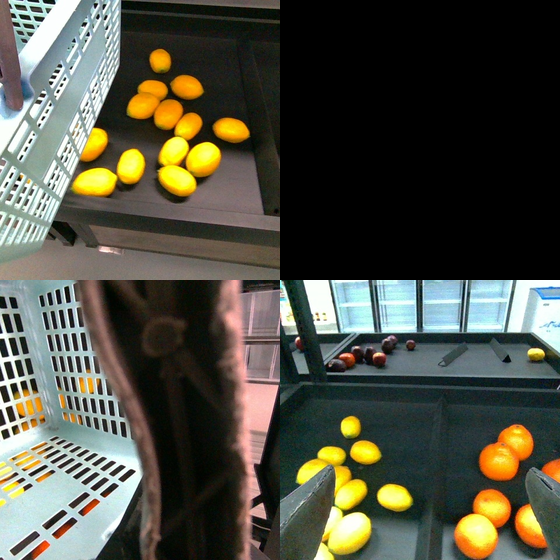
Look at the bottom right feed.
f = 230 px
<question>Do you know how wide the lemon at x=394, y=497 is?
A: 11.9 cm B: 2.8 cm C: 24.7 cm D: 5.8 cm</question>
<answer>D</answer>
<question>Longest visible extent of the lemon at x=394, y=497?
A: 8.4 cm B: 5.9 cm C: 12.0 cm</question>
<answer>A</answer>
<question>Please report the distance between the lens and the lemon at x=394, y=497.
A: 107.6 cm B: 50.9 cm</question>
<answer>B</answer>
